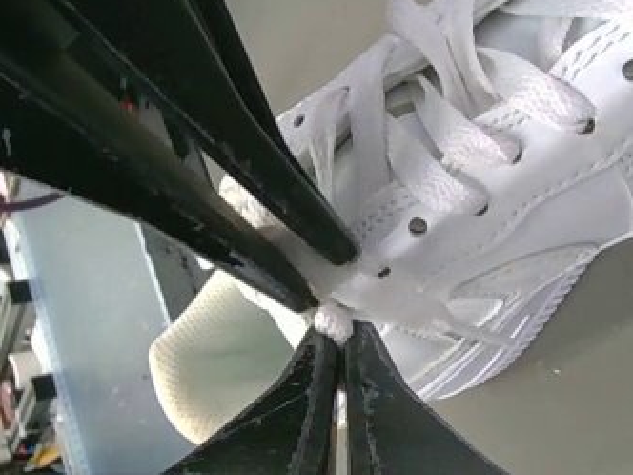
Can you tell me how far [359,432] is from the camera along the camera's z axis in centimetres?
9.2

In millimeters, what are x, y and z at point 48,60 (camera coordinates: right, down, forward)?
(-41, -27, 117)

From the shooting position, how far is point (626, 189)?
14.6cm

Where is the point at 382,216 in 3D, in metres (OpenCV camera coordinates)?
(0.014, -0.004, 0.154)

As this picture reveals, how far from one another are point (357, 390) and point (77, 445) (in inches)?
31.52

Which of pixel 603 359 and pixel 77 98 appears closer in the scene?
pixel 77 98

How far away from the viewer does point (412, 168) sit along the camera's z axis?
149 millimetres

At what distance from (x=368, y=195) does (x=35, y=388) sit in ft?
2.674

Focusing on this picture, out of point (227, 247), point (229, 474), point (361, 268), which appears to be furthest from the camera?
point (361, 268)

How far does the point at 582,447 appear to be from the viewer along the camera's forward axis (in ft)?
0.808

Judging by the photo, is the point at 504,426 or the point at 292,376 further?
the point at 504,426

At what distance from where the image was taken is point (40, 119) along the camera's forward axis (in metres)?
0.115

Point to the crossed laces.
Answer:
[515, 88]

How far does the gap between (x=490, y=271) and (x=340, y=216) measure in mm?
35

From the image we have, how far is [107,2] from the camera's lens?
0.107 meters

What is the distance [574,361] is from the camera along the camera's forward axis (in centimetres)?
24.4

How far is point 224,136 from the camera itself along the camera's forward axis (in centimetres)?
12.6

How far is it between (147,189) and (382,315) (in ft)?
0.202
